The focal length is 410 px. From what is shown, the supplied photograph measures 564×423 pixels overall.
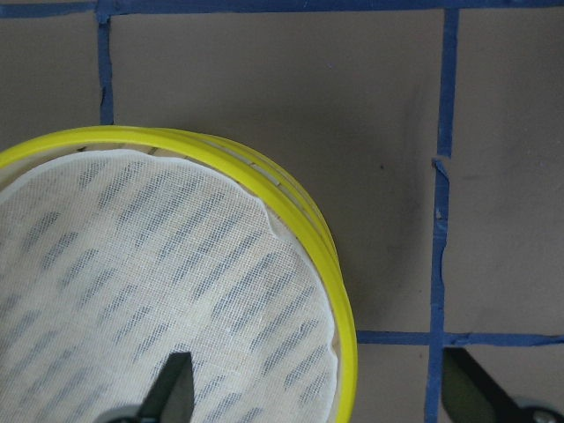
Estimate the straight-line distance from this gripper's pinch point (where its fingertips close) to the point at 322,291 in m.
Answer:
0.040

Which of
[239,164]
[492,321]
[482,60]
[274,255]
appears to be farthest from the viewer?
[492,321]

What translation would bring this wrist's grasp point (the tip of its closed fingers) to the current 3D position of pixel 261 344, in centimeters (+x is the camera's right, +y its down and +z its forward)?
(-2.4, 1.4, 6.0)

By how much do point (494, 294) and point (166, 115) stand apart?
27.1 cm

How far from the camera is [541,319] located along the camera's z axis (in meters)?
0.298

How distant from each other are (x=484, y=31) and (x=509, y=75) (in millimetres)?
35

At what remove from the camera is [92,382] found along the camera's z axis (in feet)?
0.755

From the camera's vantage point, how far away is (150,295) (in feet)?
0.730

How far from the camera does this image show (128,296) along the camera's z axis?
0.733 feet

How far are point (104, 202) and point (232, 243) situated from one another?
0.071 metres

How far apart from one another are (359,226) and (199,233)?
0.422 ft

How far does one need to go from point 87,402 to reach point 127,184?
127 mm

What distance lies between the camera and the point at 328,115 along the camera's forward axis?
0.950 feet

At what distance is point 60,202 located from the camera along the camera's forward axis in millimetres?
217

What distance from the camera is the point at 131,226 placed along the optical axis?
0.218 meters

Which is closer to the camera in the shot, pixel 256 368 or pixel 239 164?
pixel 239 164

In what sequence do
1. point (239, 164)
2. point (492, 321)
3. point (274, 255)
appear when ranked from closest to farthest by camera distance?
1. point (239, 164)
2. point (274, 255)
3. point (492, 321)

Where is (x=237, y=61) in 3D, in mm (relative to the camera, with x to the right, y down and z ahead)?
(-33, -106, 289)

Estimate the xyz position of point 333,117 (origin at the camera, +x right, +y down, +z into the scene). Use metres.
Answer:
(0.035, -0.066, 0.290)

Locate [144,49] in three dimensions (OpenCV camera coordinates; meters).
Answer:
(-0.099, -0.115, 0.291)

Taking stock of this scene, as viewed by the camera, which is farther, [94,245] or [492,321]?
[492,321]

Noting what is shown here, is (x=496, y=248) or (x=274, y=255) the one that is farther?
(x=496, y=248)

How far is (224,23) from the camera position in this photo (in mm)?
286

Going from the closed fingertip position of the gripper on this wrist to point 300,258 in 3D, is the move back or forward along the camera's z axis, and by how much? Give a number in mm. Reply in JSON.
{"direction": "forward", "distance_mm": 51}

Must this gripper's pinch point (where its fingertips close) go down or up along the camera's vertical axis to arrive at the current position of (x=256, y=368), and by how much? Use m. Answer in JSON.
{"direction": "down", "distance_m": 0.028}

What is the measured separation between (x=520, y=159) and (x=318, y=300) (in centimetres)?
18.4

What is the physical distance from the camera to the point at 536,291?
29.6 cm
